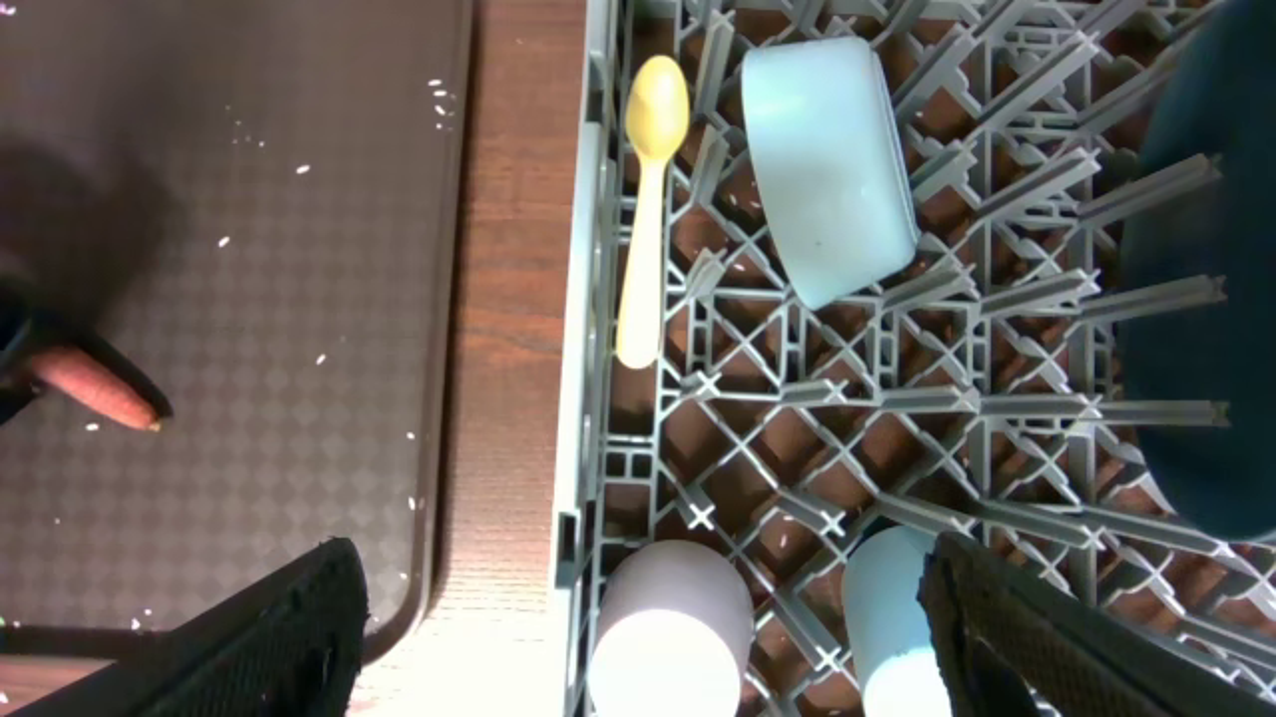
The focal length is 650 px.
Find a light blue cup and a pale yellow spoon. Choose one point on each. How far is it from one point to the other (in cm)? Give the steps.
Light blue cup: pixel (822, 130), depth: about 24.6 cm
Pale yellow spoon: pixel (658, 116), depth: about 33.1 cm
Difference across the image: about 6.9 cm
Depth difference = 33.1 - 24.6 = 8.5 cm
Straight-line distance = sqrt(difference across the image^2 + depth difference^2) = sqrt(6.9^2 + 8.5^2) = 10.9 cm
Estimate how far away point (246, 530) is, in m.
0.347
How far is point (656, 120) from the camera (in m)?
0.332
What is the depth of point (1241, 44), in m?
0.246
